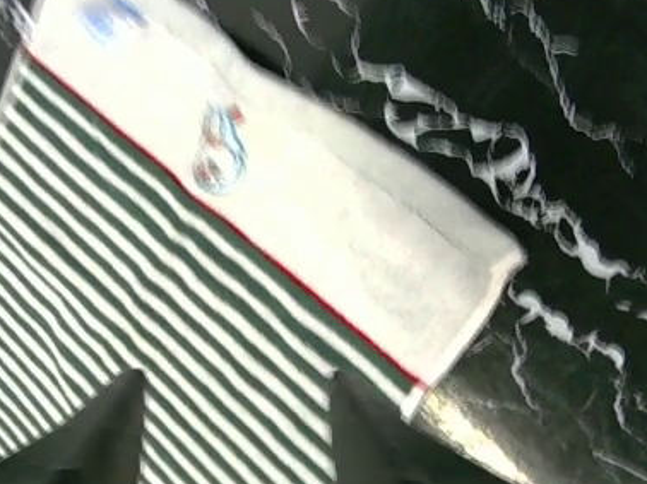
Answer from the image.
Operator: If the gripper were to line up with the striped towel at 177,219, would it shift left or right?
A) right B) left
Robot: B)
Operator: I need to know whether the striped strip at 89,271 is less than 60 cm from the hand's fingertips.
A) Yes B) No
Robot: A)
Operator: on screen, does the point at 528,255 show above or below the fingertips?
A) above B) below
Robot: A)
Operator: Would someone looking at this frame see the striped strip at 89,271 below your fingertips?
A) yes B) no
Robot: B)
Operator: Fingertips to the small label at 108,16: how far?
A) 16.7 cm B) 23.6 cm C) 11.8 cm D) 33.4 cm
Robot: D)
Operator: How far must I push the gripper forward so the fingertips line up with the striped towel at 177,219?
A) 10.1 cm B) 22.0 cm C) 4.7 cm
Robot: B)
